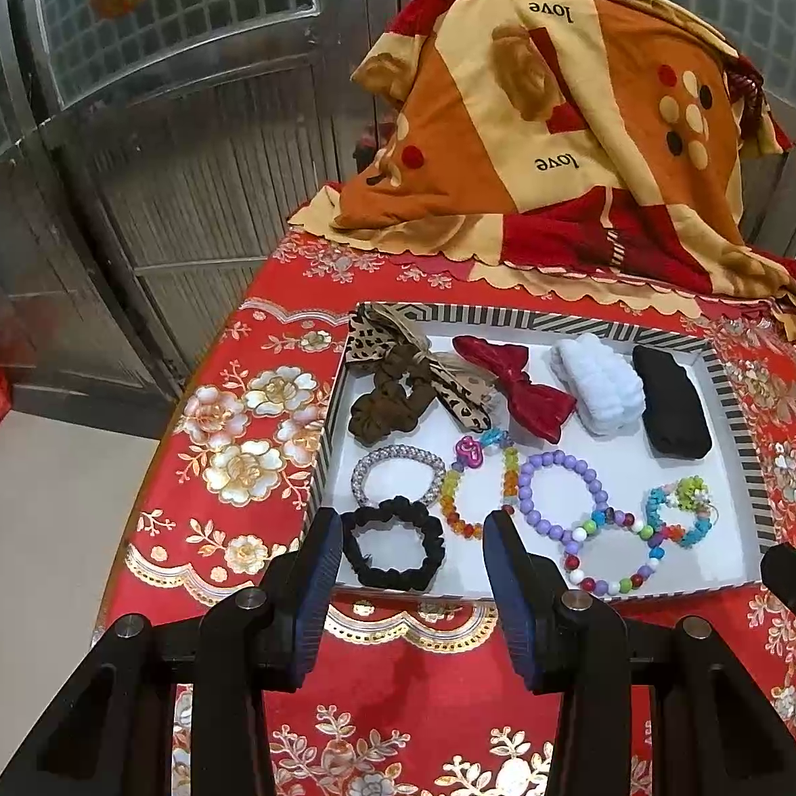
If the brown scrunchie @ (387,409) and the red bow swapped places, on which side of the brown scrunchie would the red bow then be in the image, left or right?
left
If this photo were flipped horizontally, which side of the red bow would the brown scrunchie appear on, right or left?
right
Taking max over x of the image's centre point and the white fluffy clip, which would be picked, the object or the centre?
the object
